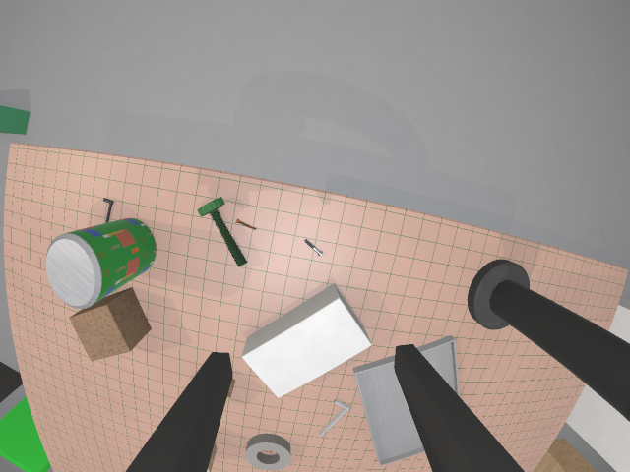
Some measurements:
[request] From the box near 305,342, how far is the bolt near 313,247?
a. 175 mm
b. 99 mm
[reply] b. 99 mm
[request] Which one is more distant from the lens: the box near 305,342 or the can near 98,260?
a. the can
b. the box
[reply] b. the box
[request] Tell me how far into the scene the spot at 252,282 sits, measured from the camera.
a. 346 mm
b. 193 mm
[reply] a. 346 mm
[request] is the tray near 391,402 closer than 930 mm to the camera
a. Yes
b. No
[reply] a. Yes
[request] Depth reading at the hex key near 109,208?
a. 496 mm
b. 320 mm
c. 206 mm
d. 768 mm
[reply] b. 320 mm
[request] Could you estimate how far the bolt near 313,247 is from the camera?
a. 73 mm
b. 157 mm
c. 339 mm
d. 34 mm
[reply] c. 339 mm
